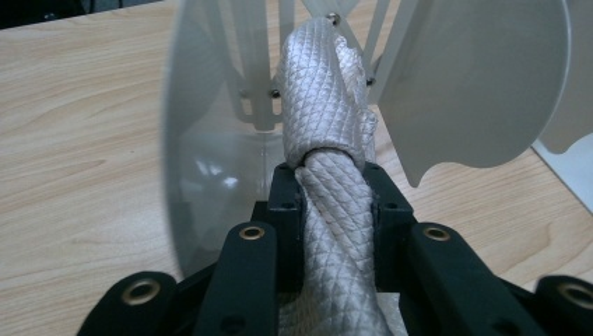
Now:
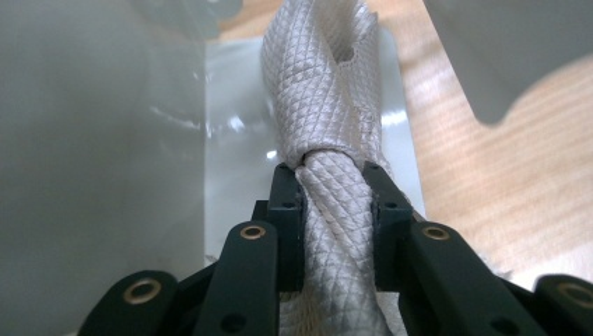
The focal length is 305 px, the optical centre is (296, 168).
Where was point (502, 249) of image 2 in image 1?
hidden
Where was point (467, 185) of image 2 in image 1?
hidden
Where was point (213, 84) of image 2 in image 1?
[268, 152]
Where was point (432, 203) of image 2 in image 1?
hidden
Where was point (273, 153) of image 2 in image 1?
hidden
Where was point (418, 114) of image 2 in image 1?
hidden
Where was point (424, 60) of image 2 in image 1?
[386, 151]
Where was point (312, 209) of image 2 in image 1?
moved
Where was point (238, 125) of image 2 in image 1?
hidden
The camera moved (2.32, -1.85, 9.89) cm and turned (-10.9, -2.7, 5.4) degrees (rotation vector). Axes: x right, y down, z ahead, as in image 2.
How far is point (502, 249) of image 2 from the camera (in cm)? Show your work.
In image 1: hidden, so can't triangulate
Depth by eye ~ 11.2 cm
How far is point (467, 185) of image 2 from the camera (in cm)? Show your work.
In image 1: hidden, so can't triangulate
Depth by eye ~ 11.8 cm
